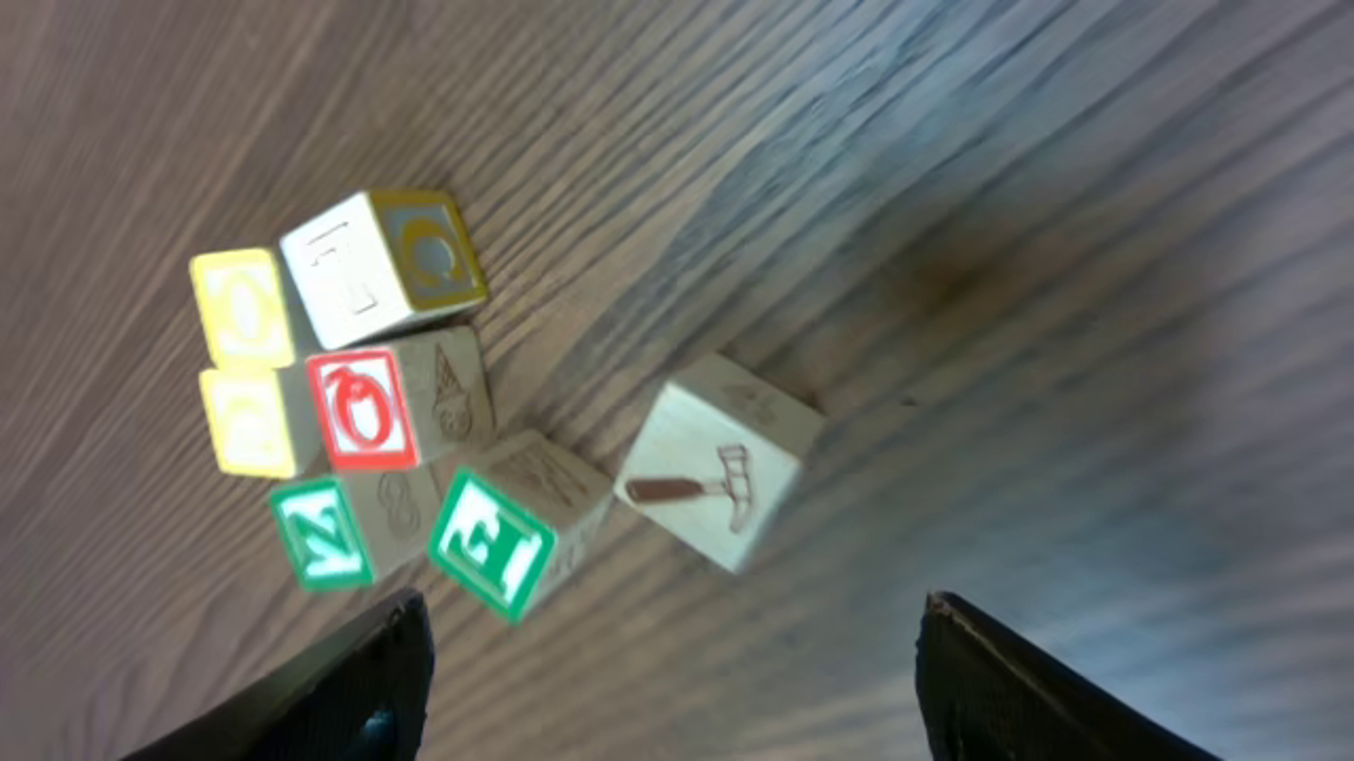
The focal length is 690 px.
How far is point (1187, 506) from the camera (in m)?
0.130
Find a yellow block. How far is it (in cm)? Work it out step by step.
Position in the image: (238, 277)
Opposite edges: (230, 252), (256, 366)
Apparent size = √((256 - 230)² + (366 - 252)²) = 117 px
Real size ≈ 2.9 cm
Depth = focal length · real size / apparent size = 690 · 2.9 / 117 = 17.1 cm
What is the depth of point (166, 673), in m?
0.285
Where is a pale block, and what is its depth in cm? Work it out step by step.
Position in the image: (707, 476)
Opposite edges: (671, 530), (760, 382)
Apparent size = √((760 - 671)² + (530 - 382)²) = 173 px
Real size ≈ 3.6 cm
Depth = focal length · real size / apparent size = 690 · 3.6 / 173 = 14.4 cm
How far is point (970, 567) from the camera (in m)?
0.149
